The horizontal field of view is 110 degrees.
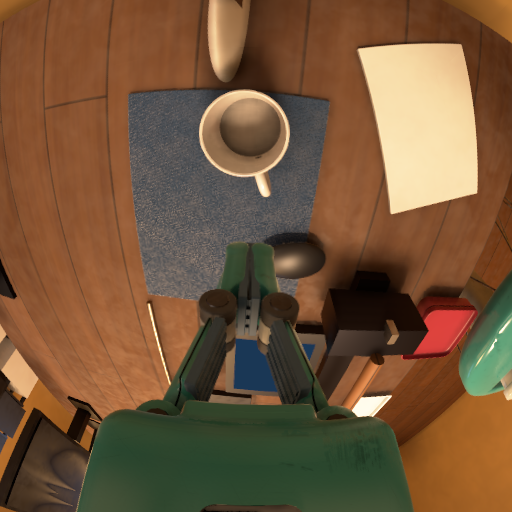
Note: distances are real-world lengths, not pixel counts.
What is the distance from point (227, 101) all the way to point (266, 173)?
0.10 metres

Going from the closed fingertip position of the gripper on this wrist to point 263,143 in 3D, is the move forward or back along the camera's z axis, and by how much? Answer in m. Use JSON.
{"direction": "forward", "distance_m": 0.193}

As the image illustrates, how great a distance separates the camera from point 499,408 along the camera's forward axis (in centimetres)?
155.6

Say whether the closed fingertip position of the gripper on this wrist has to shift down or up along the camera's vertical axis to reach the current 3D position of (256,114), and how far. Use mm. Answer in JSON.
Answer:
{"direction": "up", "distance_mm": 192}

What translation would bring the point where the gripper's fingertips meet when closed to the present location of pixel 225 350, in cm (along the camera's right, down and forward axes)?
(-0.9, 2.8, -3.3)

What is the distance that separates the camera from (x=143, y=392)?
731 millimetres

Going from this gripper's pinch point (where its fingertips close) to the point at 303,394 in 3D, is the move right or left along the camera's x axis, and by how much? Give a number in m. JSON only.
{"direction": "right", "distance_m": 0.018}

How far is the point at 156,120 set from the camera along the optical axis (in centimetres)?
32.0

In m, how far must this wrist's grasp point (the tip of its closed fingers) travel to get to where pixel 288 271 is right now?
0.28

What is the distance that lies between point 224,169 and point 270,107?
11.9 cm

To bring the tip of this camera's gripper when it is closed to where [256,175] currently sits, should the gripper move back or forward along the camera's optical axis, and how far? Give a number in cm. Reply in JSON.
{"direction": "forward", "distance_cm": 14.1}

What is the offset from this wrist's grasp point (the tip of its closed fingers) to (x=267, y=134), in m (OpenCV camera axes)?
(0.019, -0.169, 0.186)

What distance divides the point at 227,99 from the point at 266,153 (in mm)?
97

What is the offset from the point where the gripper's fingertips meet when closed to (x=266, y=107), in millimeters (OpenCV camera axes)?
(17, -200, 167)

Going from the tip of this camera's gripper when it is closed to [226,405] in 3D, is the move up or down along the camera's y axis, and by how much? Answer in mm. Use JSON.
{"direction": "down", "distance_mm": 26}

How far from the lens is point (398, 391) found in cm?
200.9

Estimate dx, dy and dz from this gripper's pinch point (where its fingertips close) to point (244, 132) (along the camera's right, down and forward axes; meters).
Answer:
(-0.011, -0.172, 0.186)

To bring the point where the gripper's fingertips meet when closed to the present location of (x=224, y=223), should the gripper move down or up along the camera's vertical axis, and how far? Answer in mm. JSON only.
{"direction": "up", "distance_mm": 60}

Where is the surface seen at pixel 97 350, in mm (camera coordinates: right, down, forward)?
(-448, 267, 627)

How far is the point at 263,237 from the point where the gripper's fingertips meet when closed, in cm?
27.7
